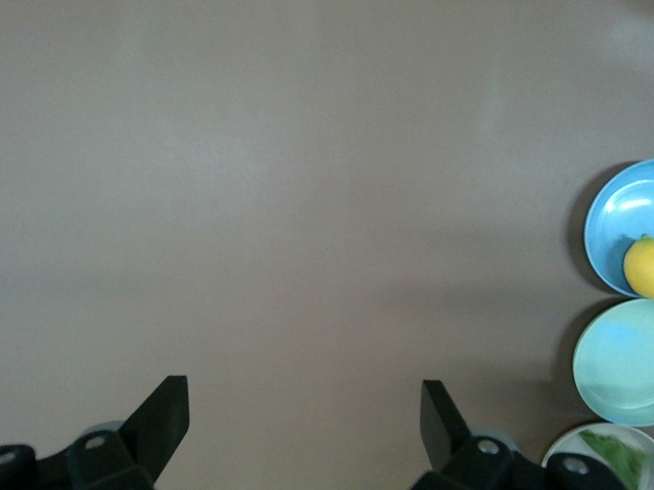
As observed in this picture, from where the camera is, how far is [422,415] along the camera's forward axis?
0.148 m

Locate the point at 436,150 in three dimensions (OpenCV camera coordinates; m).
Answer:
(0.153, -0.142, 0.568)

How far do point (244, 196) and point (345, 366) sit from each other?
0.302 metres

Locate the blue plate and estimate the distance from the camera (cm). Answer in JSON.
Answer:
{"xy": [611, 219], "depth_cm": 56.8}

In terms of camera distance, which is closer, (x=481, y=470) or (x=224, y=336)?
(x=481, y=470)

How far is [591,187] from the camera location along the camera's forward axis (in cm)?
57.0

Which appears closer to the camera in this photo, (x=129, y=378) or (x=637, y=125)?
(x=637, y=125)

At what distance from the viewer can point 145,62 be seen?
55.9 cm

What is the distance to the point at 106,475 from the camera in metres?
0.088

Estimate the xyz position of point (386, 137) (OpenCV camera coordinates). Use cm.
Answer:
(8.1, -16.1, 56.7)

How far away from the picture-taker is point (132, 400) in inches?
24.78

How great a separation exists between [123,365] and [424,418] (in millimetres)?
610

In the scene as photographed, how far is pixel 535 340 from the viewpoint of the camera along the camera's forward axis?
603 mm

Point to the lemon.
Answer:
(642, 265)

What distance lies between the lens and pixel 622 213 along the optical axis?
0.567 m

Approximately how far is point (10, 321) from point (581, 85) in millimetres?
923

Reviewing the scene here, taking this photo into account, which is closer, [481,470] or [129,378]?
[481,470]

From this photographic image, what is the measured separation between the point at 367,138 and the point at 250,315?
317 millimetres

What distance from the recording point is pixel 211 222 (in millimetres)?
588
